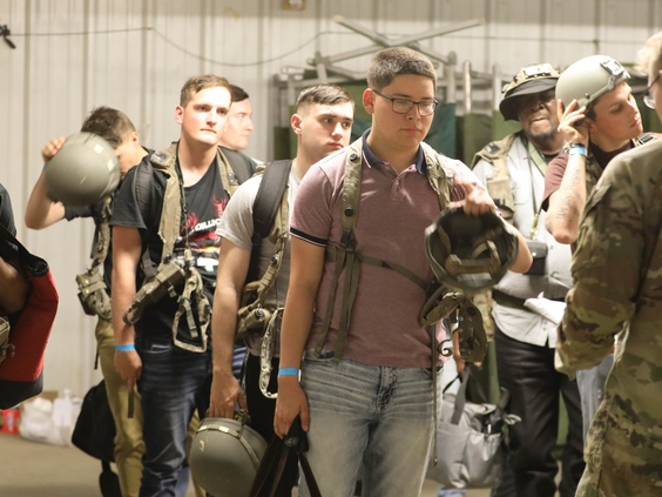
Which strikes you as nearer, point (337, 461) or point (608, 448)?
point (608, 448)

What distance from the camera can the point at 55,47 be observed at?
8.15 meters

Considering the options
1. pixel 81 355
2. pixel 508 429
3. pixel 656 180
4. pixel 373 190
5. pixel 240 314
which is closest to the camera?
pixel 656 180

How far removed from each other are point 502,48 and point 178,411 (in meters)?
4.63

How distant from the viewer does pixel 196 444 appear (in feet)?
11.5

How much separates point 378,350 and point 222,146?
6.46ft

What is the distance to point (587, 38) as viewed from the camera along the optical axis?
8148 mm

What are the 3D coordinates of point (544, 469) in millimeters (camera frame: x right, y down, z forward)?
(813, 844, 4475)

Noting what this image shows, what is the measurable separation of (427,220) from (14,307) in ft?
3.98

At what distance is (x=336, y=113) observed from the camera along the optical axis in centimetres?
380

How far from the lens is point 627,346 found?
242 centimetres

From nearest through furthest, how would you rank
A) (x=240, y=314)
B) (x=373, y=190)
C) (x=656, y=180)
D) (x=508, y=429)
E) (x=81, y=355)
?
(x=656, y=180) < (x=373, y=190) < (x=240, y=314) < (x=508, y=429) < (x=81, y=355)

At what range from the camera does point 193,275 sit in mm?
4324

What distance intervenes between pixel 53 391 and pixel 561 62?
13.7 feet

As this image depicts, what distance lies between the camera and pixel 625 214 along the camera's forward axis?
235 centimetres

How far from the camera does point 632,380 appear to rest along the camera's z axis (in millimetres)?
2395

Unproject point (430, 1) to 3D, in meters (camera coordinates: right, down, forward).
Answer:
(0.68, -1.69, 8.11)

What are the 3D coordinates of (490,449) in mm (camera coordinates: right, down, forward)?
(637, 805, 4710)

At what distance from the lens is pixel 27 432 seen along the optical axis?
7858 millimetres

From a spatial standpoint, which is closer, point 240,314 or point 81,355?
point 240,314

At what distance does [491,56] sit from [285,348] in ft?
17.5

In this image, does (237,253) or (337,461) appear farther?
(237,253)

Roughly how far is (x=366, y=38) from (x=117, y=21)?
5.53ft
